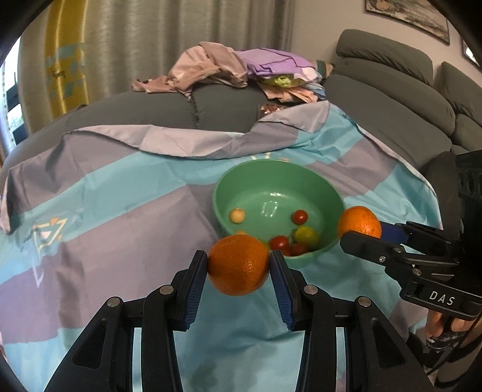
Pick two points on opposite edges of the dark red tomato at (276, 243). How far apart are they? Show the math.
Actual size: about 3.1 cm
Edge pixels: (268, 243), (289, 243)
Apparent size = 289 - 268 = 21 px
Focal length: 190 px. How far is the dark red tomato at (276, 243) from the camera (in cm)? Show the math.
Distance from the camera = focal length * actual size / apparent size = 190 * 3.1 / 21 = 28.0 cm
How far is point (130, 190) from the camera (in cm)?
37.0
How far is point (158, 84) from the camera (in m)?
0.470
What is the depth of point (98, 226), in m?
0.262
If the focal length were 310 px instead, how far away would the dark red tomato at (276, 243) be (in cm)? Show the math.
Distance from the camera = focal length * actual size / apparent size = 310 * 3.1 / 21 = 45.8 cm
